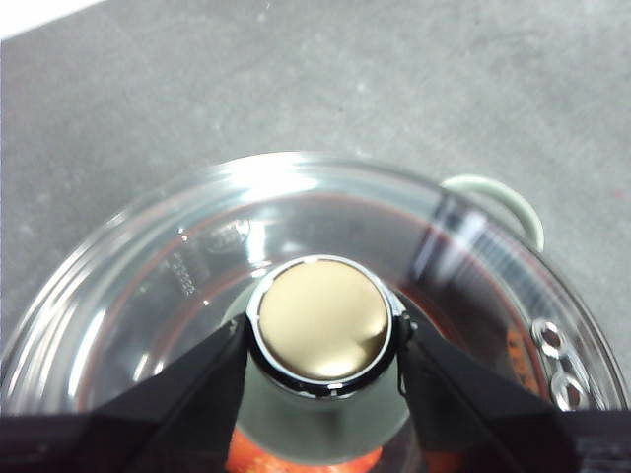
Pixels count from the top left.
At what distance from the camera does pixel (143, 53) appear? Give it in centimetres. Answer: 47.5 centimeters
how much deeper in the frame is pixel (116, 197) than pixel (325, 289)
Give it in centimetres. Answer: 25.6 centimeters
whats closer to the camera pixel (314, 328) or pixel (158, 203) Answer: pixel (314, 328)
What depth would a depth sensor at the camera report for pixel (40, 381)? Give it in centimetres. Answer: 18.7 centimeters
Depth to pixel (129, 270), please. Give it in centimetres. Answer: 21.9 centimeters
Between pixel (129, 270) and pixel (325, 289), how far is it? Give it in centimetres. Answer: 13.1 centimeters
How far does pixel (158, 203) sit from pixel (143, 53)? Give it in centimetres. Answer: 32.0 centimeters
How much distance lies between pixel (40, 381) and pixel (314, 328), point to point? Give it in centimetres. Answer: 13.7 centimeters
